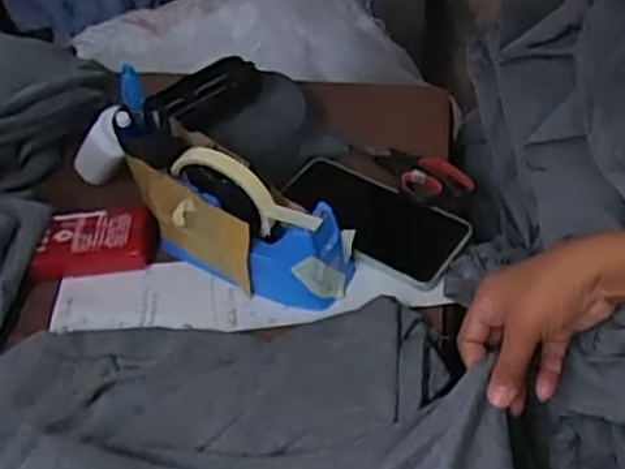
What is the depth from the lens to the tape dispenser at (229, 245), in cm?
56.8
